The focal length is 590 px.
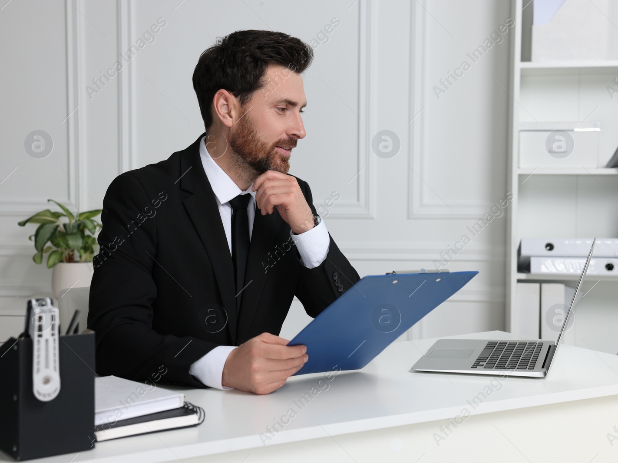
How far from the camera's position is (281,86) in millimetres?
1653

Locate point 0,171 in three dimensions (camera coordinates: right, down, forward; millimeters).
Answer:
(-1559, -303, 2970)

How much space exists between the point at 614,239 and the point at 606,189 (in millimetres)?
387

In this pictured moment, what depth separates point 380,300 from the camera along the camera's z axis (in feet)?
3.29

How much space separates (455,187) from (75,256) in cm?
184

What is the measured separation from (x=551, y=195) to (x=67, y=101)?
94.4 inches

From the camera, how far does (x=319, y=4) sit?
9.53 ft

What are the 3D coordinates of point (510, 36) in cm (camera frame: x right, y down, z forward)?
(94, -91, 277)

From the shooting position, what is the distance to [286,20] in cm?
291

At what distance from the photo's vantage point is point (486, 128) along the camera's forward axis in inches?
113

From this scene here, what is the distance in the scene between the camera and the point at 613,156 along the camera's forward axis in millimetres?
2593

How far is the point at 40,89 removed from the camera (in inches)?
117

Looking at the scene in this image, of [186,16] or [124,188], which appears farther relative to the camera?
[186,16]

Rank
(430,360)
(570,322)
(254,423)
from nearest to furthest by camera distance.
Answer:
(254,423)
(430,360)
(570,322)

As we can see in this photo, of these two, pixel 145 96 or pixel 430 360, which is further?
pixel 145 96

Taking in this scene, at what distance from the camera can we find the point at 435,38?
2893 millimetres

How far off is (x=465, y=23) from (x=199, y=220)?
1.99 meters

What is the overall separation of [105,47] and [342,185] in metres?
1.37

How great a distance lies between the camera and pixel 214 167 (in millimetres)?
1591

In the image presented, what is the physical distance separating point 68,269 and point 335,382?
1893mm

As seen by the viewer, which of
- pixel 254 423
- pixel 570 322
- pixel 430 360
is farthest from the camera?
pixel 570 322

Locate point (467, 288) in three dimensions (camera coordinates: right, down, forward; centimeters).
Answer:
(77, 28, 290)
